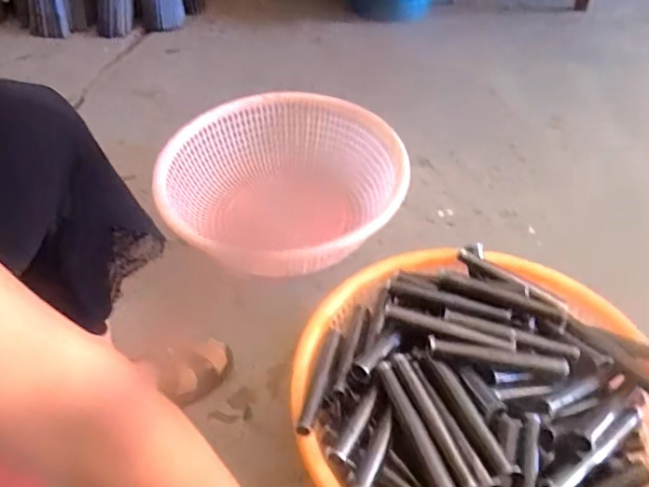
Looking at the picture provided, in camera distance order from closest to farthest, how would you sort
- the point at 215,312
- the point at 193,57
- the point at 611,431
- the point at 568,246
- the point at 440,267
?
the point at 611,431, the point at 440,267, the point at 215,312, the point at 568,246, the point at 193,57

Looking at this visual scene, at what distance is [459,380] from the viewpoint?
59.3cm

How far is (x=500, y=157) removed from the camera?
3.441 feet

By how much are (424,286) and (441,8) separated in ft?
3.237

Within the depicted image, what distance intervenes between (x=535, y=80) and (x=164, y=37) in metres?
0.938

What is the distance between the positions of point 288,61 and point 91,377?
1.265m

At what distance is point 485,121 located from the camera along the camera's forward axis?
4.107 feet

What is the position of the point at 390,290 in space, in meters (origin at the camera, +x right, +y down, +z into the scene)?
(0.085, 0.061, 0.706)

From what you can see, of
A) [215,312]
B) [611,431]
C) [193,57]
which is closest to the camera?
[611,431]

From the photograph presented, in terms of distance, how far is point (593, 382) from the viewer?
0.601 m

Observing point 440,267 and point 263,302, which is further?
point 263,302

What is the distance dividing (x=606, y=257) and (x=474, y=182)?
0.248 meters

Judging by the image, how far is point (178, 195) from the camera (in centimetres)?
89.6

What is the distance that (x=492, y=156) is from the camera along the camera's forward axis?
1.047 metres

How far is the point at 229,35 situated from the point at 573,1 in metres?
0.941

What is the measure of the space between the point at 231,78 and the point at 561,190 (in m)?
0.858

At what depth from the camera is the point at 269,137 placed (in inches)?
40.03

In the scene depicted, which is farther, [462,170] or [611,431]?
[462,170]

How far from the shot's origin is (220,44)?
1438 mm

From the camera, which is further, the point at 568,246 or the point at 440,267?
the point at 568,246

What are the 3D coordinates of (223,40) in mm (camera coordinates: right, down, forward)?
(-276, -552, 1445)

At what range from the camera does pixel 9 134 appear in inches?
16.20

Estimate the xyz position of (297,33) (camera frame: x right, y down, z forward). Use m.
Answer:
(-0.075, -0.580, 1.478)
